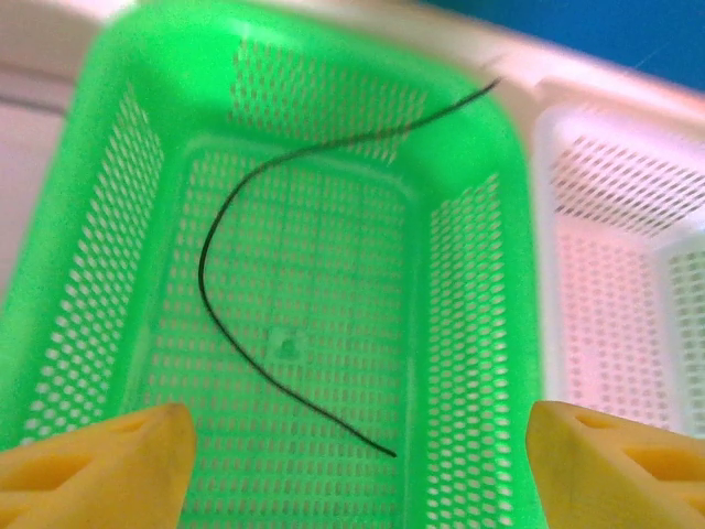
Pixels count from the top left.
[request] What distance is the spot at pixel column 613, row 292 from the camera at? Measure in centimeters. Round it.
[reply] Maybe 40 cm.
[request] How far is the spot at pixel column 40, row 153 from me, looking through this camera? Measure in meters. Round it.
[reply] About 0.30 m.
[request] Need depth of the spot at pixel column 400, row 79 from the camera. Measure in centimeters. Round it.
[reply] It's roughly 29 cm from the lens.
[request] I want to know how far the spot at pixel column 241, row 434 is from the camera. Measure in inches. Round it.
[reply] Depth: 11 in.
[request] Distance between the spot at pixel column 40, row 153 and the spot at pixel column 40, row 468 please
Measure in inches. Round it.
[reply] Roughly 12 in in a straight line.
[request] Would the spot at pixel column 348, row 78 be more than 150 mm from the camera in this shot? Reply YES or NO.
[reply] YES
